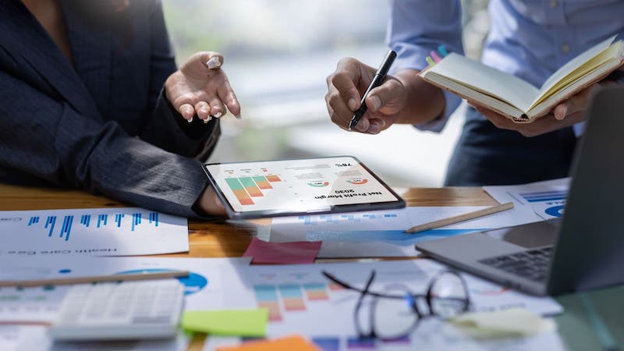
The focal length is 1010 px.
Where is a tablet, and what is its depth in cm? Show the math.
Position in the image: (299, 187)
Edge pixels: (211, 184), (403, 201)
Apparent span = √((403 - 211)² + (201 - 184)²) = 193 px
True span ≈ 21.4 cm
Distance = focal length · true span / apparent span = 1010 · 21.4 / 193 = 112.0 cm
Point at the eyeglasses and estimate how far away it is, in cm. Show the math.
Position in the image: (405, 304)
Edge pixels: (353, 313), (467, 295)
Apparent span = √((467 - 353)² + (313 - 295)²) = 115 px
True span ≈ 10.8 cm
Distance = focal length · true span / apparent span = 1010 · 10.8 / 115 = 94.9 cm
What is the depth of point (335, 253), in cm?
106.1
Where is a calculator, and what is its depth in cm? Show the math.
Position in the image: (121, 310)
Edge pixels: (51, 326), (183, 303)
Apparent span = √((183 - 51)² + (326 - 303)²) = 134 px
True span ≈ 12.2 cm
Distance = focal length · true span / apparent span = 1010 · 12.2 / 134 = 92.0 cm
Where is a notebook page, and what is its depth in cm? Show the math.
Position in the image: (487, 79)
Edge pixels: (439, 62), (534, 98)
Apparent span = √((534 - 439)² + (98 - 62)²) = 102 px
True span ≈ 12.7 cm
Distance = focal length · true span / apparent span = 1010 · 12.7 / 102 = 125.8 cm
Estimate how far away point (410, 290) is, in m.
0.975
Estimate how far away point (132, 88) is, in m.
1.402
